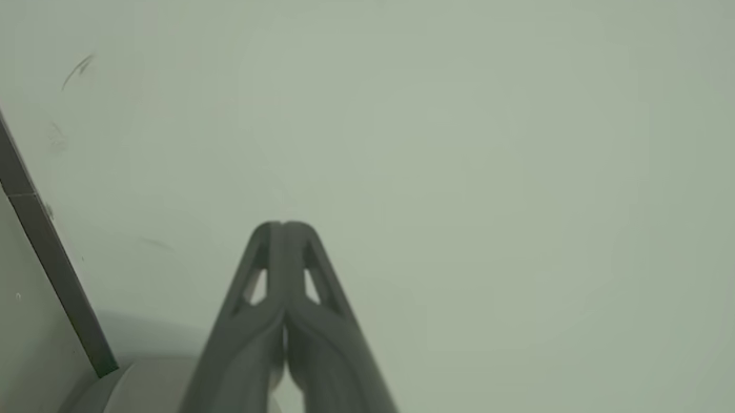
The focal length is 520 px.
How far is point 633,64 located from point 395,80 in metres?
0.23

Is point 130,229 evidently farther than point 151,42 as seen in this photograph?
Yes

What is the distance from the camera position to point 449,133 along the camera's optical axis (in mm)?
597

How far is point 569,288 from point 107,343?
0.70 m

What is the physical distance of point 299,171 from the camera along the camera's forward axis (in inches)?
24.61

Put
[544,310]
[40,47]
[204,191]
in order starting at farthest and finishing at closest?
[544,310]
[204,191]
[40,47]

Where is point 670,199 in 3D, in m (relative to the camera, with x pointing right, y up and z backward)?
(0.340, 0.010, -0.627)

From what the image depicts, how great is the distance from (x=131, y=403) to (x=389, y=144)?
490mm

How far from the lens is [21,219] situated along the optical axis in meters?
0.66

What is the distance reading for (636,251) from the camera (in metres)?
0.67

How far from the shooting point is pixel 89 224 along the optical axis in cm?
67.0

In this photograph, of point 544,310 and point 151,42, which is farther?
point 544,310

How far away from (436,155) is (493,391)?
0.42 m

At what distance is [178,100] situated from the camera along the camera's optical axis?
0.57m

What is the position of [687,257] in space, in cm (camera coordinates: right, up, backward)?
(38.1, -6.0, -67.1)

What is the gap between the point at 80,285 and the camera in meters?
0.74

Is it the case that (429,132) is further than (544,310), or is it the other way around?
(544,310)

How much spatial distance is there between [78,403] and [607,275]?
73.6 cm

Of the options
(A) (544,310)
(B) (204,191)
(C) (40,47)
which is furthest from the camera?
(A) (544,310)

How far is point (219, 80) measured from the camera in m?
0.56

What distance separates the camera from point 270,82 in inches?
21.98

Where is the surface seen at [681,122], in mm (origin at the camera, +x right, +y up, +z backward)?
(327, 89, -573)

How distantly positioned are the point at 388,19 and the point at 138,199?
0.39 m
